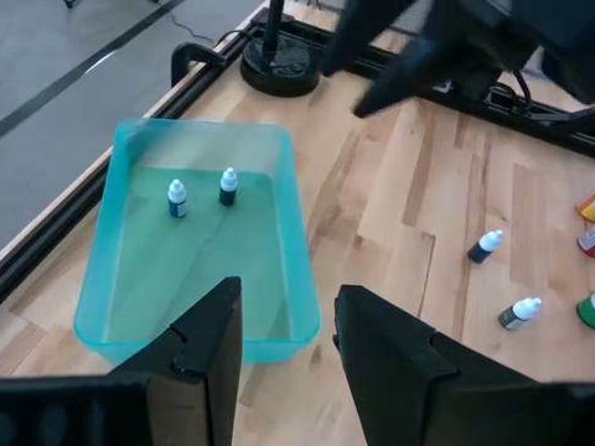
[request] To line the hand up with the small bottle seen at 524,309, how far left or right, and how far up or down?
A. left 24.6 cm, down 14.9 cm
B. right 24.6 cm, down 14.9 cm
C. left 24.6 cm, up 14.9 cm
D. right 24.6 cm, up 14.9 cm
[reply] B
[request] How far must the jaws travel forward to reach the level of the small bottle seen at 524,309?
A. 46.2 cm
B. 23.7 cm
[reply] B
